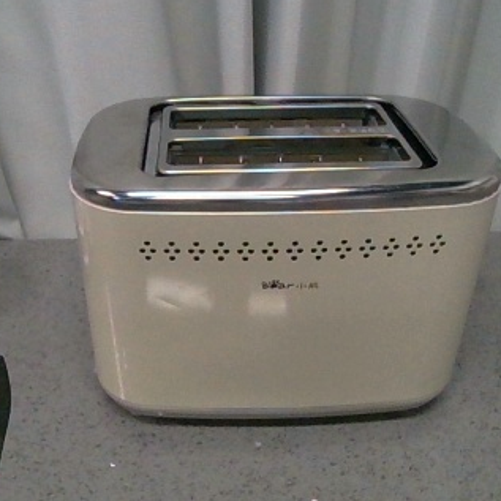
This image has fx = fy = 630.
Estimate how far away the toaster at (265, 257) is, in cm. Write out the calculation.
Physical size ≈ 23.4 cm
Edge pixels: (82, 257), (481, 257)
Size in the image = 481 - 82 = 399 px
Distance = focal length × physical size / size in the image = 630 × 23.4 / 399 = 36.9 cm
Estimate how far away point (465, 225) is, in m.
0.349
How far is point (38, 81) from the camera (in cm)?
58.6
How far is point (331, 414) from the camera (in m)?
0.420
